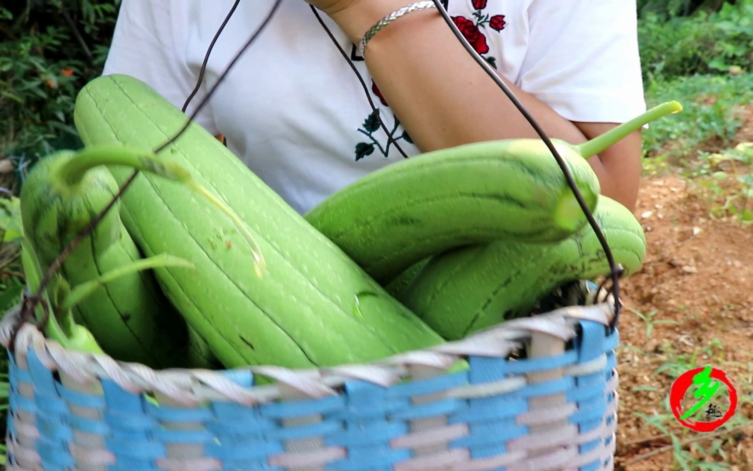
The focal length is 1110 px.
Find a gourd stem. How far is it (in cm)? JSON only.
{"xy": [117, 157], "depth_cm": 69.1}
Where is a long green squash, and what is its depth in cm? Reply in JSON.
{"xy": [465, 198], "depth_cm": 82.7}
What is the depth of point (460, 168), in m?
0.830
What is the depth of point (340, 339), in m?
0.803
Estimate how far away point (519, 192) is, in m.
0.793
